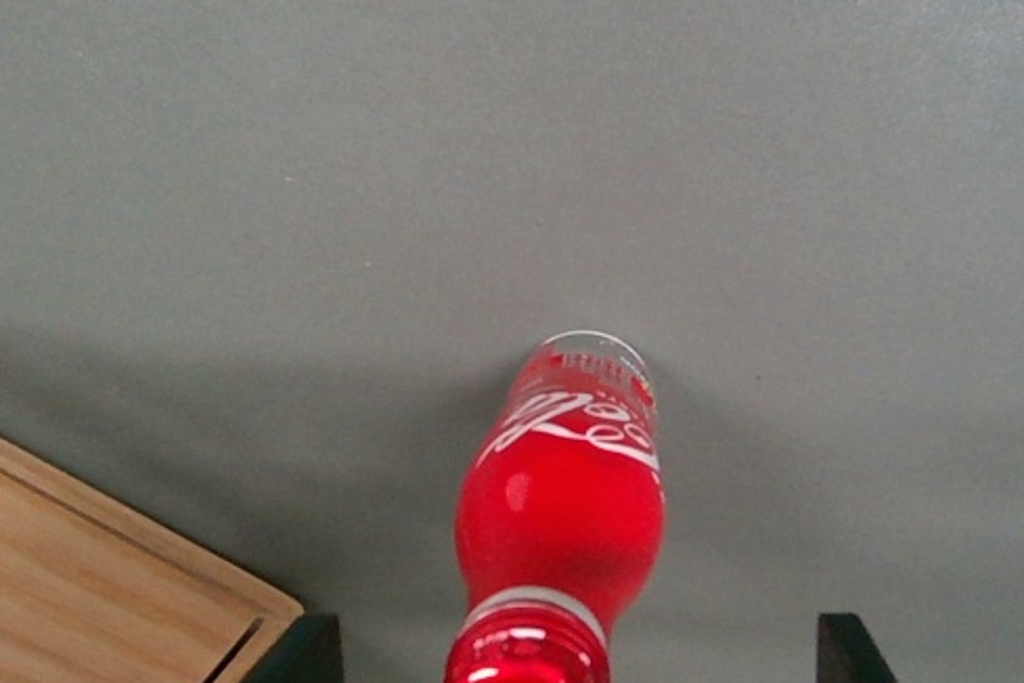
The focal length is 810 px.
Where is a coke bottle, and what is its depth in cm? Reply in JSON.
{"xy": [553, 543], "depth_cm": 16.8}
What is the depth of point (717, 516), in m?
0.32
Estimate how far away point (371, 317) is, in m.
0.30
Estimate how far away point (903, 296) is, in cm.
29.9
